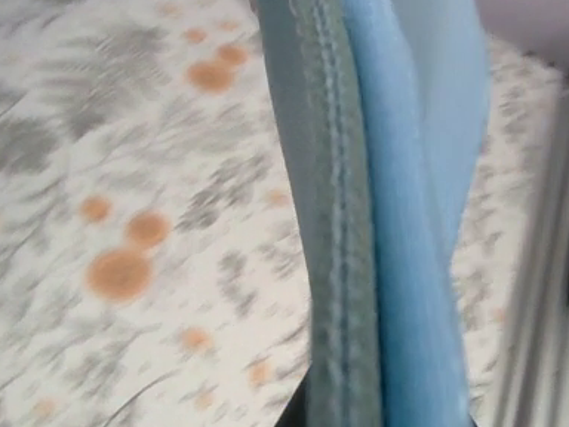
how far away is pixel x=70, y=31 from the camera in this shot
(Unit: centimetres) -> about 57.5 cm
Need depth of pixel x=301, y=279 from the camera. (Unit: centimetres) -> about 47.8 cm
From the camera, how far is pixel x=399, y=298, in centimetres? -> about 6.9 cm
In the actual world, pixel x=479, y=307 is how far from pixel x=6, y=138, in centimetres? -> about 37.9 cm
